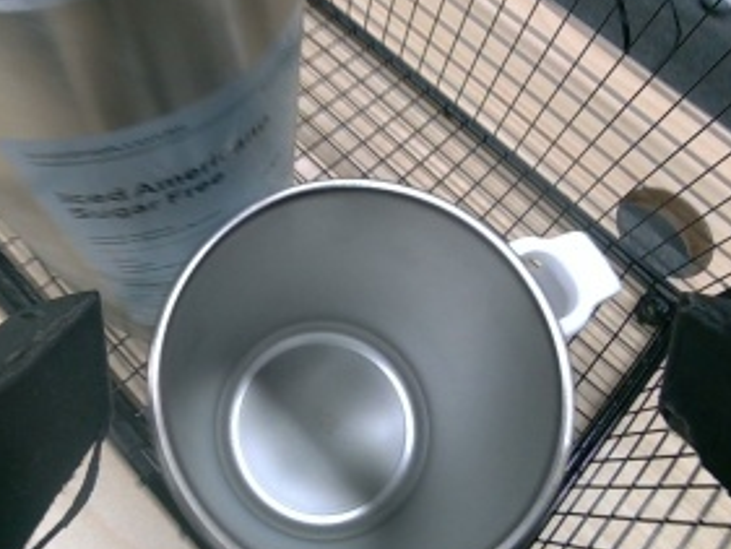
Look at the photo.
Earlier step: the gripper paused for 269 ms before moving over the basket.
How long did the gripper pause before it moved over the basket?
It paused for 269 ms.
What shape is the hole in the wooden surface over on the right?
Round
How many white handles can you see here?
There is one white handle.
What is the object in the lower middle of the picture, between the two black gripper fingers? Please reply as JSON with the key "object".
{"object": "metal mug"}
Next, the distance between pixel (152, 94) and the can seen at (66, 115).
~0.013 meters
